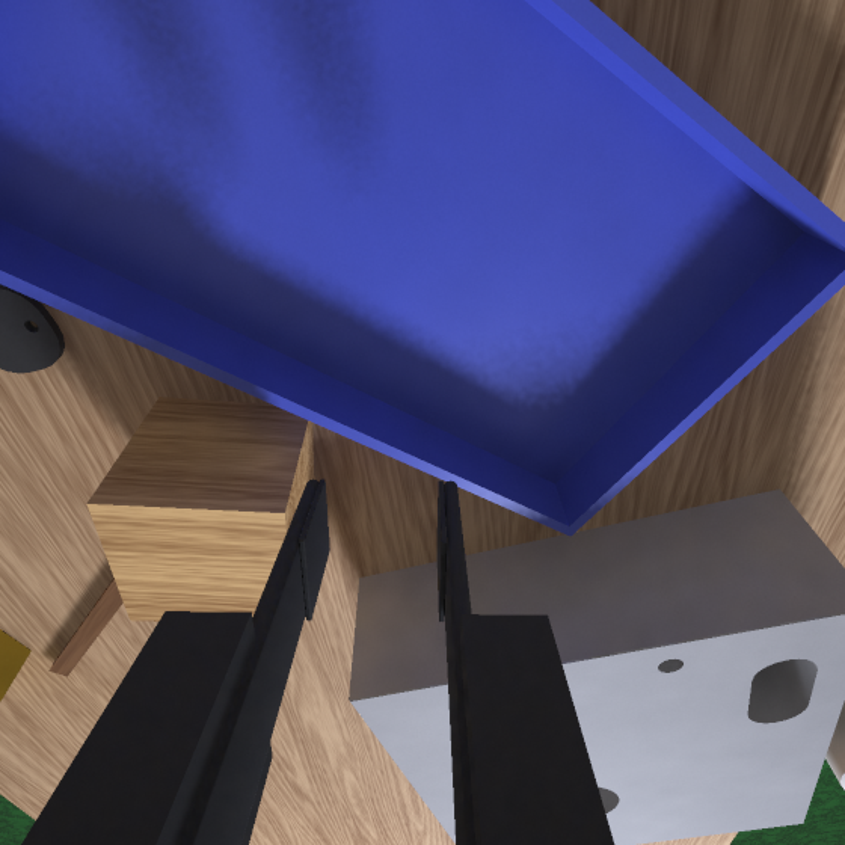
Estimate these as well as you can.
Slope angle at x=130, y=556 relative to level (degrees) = 0
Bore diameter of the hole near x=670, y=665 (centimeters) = 1
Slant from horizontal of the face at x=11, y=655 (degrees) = 90
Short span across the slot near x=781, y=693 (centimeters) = 2
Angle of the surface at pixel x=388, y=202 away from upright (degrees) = 90
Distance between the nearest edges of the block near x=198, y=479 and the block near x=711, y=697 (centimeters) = 4
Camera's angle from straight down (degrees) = 36
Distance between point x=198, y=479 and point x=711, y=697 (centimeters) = 20
